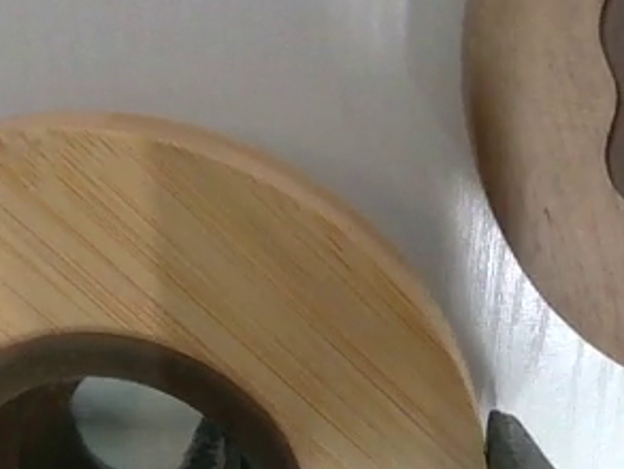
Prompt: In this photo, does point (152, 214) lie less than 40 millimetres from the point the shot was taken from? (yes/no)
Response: no

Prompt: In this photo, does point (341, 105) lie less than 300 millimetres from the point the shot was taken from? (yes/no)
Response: yes

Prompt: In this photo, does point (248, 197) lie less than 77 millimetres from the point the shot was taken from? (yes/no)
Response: no

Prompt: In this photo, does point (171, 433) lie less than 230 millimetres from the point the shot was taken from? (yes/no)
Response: yes

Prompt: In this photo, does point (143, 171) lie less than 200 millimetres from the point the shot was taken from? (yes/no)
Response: yes

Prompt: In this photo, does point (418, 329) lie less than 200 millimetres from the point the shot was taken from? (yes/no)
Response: yes

